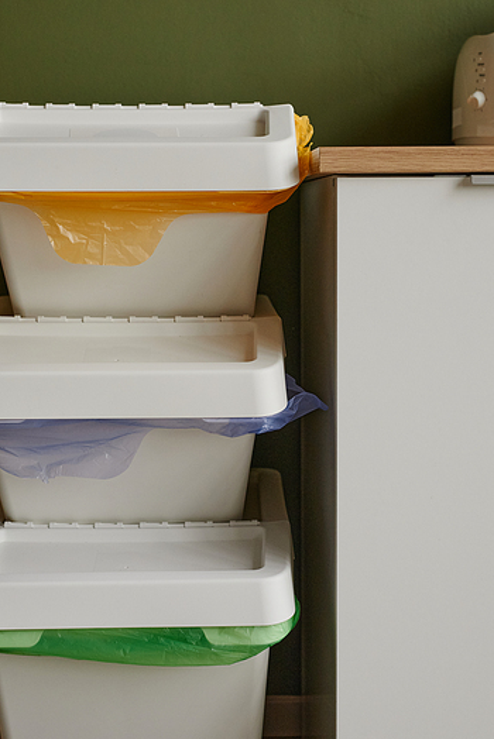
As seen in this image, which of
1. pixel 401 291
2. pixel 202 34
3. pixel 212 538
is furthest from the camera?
pixel 202 34

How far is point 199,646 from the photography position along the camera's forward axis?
105 cm

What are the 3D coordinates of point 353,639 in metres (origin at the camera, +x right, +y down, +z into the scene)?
(0.13, 0.32, 1.03)

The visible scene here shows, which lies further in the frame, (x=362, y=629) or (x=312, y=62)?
(x=312, y=62)

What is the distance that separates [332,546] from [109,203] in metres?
0.50

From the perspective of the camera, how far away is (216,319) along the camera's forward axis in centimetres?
112

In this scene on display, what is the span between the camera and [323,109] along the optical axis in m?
1.39

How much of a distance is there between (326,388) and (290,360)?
374 millimetres

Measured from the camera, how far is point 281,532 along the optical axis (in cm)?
114

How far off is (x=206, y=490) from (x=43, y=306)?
0.32 meters

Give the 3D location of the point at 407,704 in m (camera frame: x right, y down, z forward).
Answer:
(0.19, 0.40, 1.03)

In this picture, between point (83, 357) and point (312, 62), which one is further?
point (312, 62)

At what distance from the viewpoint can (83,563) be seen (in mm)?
1082

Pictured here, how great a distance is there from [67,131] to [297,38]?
46 cm

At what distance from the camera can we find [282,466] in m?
1.47

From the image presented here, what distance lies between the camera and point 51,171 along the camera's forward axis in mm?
987

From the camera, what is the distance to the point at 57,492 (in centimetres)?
113

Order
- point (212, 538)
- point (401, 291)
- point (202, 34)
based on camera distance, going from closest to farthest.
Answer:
point (401, 291) → point (212, 538) → point (202, 34)

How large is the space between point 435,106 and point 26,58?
2.16ft

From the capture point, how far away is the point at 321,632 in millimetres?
1201

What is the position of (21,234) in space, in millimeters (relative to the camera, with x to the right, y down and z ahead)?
(-280, -168, 1072)

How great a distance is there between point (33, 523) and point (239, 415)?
1.14 ft
